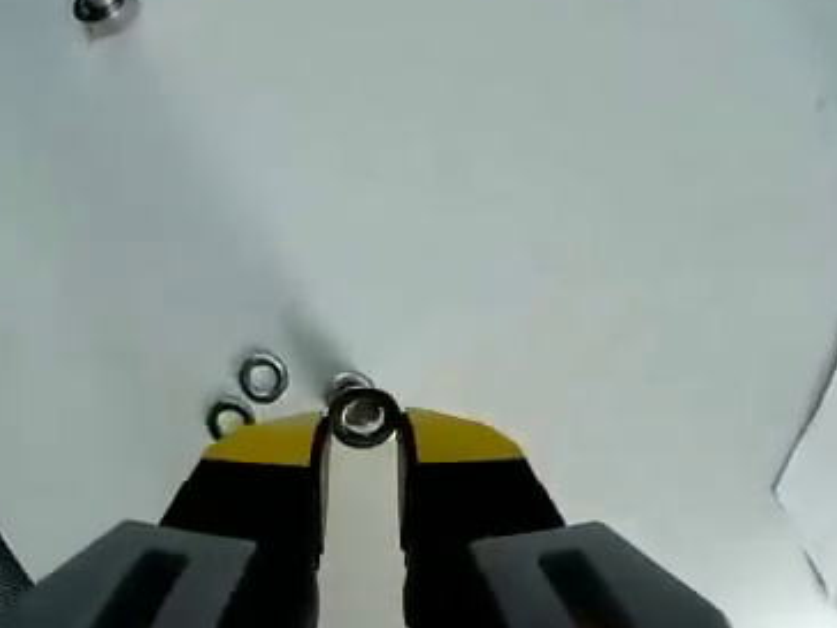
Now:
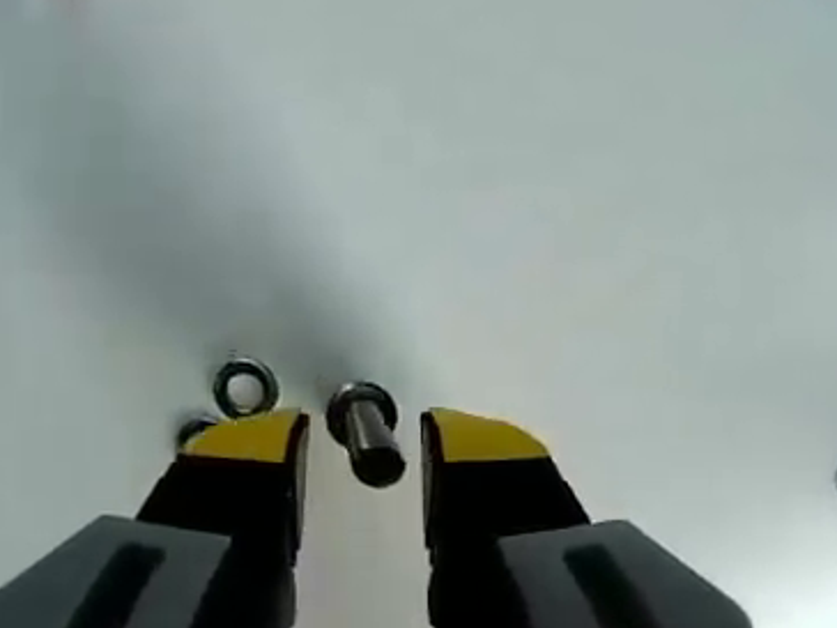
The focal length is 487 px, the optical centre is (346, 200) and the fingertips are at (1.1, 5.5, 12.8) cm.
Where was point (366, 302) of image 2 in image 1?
[358, 314]
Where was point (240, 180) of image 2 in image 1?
[261, 216]
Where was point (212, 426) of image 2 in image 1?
[237, 411]
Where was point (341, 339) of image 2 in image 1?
[340, 340]
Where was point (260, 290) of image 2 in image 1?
[276, 301]
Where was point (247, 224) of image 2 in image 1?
[266, 250]
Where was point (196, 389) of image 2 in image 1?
[223, 374]
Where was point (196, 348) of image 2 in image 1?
[225, 343]
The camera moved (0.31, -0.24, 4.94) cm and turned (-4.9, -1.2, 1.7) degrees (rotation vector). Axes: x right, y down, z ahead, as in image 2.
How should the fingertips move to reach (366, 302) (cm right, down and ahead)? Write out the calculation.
Match in image 1: (358, 314)
Lens distortion: small
Without the rotation = (358, 314) rotated by (4.9, 1.2, -1.7) degrees = (371, 270)
Shift in y = 270 - 302 = -32 px
Pixels from centre = 270 - 200 = 70 px
Depth = (focal length * move down - pixels from centre * move ahead) / shift = (487 * (-0.24) - 70 * 4.94) / (-32) = (-116.88 - 345.8) / (-32) = -462.68 / (-32) = 14.5 cm
Right of the camera = (x - centre x) * depth / focal length = (366 - 346) * 14.5 / 487 = 0.6 cm
Down from the camera = (y - centre y) * depth / focal length = (302 - 200) * 14.5 / 487 = 3.0 cm
Offset = (right, down, depth) - fingertips = (0.6, 3.0, 14.5) - (1.1, 5.5, 12.8) = (-0.5, -2.5, 1.7) cm
Would closing now pinch that exact spot? no
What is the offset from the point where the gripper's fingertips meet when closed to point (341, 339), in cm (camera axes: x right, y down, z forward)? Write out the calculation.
Match in image 1: (340, 340)
Lens distortion: small
Without the rotation = (340, 340) rotated by (4.9, 1.2, -1.7) degrees = (354, 296)
Shift in y = 296 - 339 = -43 px
Pixels from centre = 296 - 200 = 96 px
Depth = (focal length * move down - pixels from centre * move ahead) / shift = (487 * (-0.24) - 96 * 4.94) / (-43) = (-116.88 - 474.24) / (-43) = -591.12 / (-43) = 13.7 cm
Right of the camera = (x - centre x) * depth / focal length = (341 - 346) * 13.7 / 487 = -0.1 cm
Down from the camera = (y - centre y) * depth / focal length = (339 - 200) * 13.7 / 487 = 3.9 cm
Offset = (right, down, depth) - fingertips = (-0.1, 3.9, 13.7) - (1.1, 5.5, 12.8) = (-1.2, -1.6, 0.9) cm
Would closing now pinch that exact spot? maybe
